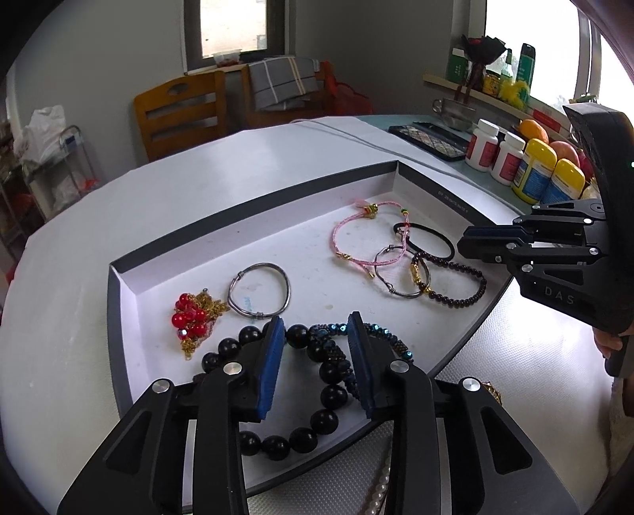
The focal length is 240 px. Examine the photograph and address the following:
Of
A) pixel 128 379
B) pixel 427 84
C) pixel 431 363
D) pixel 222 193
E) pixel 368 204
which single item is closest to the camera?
pixel 128 379

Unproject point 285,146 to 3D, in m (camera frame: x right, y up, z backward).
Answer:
(-0.051, 0.186, -0.360)

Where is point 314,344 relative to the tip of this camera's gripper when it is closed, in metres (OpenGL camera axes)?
(-0.001, -0.011, 0.000)

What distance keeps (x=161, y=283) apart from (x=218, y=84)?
0.97 metres

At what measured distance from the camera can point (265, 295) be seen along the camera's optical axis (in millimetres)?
168

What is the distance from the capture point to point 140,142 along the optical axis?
792 millimetres

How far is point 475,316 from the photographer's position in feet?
0.51

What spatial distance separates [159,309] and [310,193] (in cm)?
15.8

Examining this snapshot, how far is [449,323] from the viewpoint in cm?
15.3

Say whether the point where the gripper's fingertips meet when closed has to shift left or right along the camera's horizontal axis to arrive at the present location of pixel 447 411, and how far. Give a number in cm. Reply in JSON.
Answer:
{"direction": "right", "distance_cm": 4.1}

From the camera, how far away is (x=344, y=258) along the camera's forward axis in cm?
18.8

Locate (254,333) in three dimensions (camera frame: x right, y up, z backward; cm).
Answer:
(-3.6, -4.2, -13.5)

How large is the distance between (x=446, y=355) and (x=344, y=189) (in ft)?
0.56

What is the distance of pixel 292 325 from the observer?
153mm

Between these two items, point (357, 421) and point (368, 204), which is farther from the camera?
point (368, 204)

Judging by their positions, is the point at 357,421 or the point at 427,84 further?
the point at 427,84

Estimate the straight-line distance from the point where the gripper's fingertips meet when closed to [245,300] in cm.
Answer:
6.1

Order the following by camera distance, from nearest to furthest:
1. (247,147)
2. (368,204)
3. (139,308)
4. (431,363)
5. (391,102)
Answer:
1. (431,363)
2. (139,308)
3. (368,204)
4. (247,147)
5. (391,102)

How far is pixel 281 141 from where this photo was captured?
0.38 meters

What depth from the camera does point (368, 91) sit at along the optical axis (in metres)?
0.94

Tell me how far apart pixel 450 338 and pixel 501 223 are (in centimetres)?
20.3

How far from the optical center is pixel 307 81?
0.85 metres

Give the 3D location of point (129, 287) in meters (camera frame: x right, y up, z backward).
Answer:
(-0.151, -0.021, -0.153)

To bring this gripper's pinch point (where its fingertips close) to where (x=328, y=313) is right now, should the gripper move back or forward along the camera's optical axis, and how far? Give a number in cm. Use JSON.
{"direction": "forward", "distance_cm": 2.9}

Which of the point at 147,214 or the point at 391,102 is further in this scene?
the point at 391,102

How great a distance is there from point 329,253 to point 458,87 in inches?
35.39

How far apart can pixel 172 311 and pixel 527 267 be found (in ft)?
0.77
